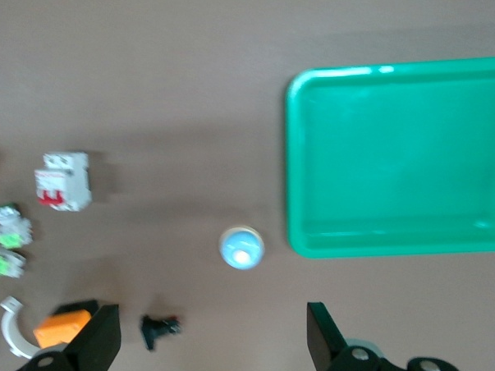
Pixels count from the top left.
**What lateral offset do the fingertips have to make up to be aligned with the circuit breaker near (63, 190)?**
Left: 21.1 centimeters.

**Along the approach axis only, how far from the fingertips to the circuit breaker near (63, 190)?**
Approx. 25.9 centimeters.

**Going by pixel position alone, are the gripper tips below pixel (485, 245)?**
Yes.

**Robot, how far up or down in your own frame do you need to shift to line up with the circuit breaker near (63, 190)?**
Up: 3.5 centimeters.

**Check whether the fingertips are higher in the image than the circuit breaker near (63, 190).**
No.

